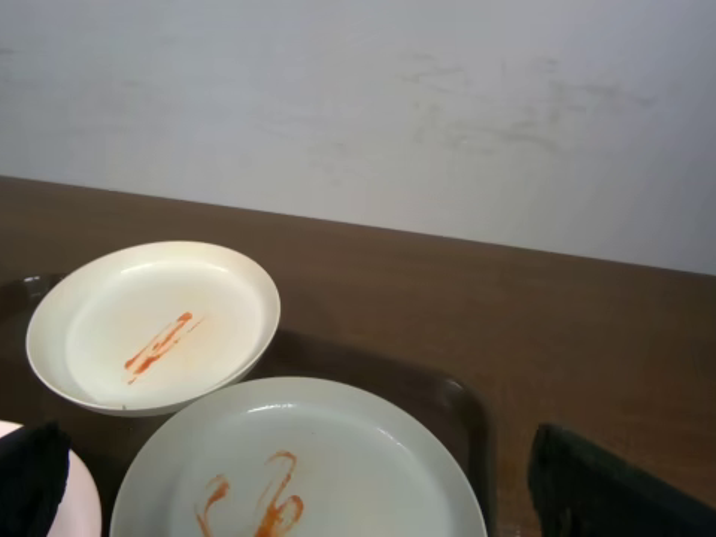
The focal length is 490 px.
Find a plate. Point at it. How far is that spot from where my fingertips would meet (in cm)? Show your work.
Where the fingertips would meet: pixel (294, 444), depth: about 9.5 cm
Plate: pixel (291, 457), depth: about 29.3 cm
Forward = object depth - fingertip depth = 29.3 - 9.5 = 19.8 cm
Right of the fingertips: about -0.2 cm
Down from the fingertips: about 8.1 cm
Distance = sqrt(forward^2 + right^2 + down^2) = sqrt(19.8^2 + (-0.2)^2 + 8.1^2) = 21.4 cm
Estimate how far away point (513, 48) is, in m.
0.496
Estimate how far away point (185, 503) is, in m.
0.265
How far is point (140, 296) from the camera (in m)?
0.411
